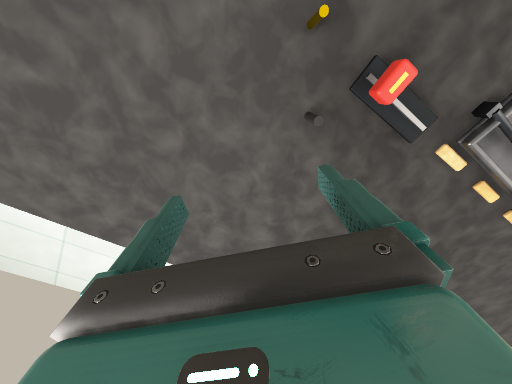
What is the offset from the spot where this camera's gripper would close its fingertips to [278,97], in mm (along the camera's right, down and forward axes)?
(39, -141, 127)

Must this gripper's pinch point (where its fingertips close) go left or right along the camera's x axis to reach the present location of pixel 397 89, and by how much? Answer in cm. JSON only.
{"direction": "right", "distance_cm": 17.9}

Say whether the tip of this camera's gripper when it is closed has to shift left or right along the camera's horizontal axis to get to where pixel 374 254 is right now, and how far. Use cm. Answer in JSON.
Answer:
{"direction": "right", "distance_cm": 4.0}

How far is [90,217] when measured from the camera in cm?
37.7

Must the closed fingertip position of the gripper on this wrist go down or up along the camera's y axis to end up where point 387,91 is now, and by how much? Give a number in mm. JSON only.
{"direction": "up", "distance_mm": 123}

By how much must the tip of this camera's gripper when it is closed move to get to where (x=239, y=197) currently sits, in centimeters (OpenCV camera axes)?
(-2.7, 1.1, 21.1)

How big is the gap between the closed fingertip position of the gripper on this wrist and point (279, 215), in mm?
247

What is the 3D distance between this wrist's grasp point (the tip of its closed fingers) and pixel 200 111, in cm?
19.8

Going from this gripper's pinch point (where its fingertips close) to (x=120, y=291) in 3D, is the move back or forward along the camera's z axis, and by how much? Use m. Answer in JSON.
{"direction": "back", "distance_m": 0.090}

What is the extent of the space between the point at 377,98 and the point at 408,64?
0.137ft

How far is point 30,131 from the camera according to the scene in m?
0.293

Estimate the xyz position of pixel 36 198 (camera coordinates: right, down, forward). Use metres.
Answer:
(-0.414, 0.012, 0.352)

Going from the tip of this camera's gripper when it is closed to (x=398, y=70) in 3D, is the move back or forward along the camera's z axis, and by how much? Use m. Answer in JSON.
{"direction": "forward", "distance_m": 0.067}

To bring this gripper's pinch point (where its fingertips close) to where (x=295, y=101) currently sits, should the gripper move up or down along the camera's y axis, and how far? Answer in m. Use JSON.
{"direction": "up", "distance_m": 0.137}

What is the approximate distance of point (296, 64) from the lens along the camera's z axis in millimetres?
260

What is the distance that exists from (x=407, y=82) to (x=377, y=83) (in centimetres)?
3.1

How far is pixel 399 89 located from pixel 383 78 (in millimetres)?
24

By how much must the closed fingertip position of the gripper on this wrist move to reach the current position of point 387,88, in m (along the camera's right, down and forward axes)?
(0.166, -0.126, 0.075)

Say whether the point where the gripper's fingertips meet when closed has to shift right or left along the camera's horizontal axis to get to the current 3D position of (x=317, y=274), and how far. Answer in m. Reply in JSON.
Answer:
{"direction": "right", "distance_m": 0.023}

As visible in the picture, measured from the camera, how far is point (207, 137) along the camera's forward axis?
30.5cm
